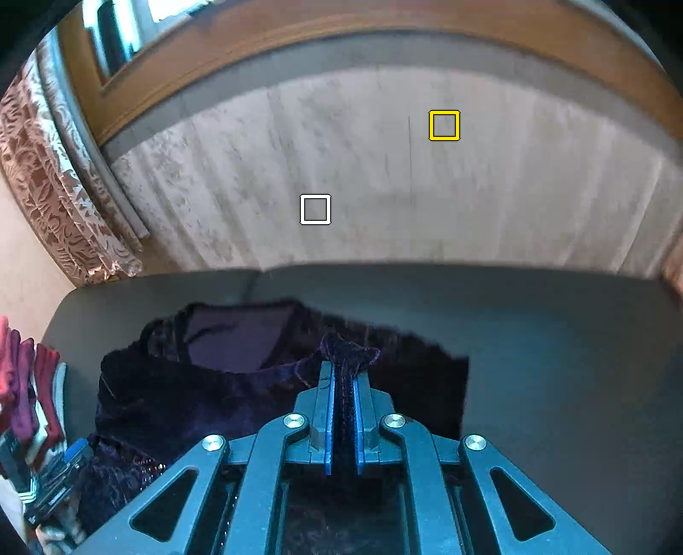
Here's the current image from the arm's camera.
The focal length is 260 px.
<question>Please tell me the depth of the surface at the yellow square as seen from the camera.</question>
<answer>~0.261 m</answer>
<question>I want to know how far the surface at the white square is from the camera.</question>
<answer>~0.427 m</answer>
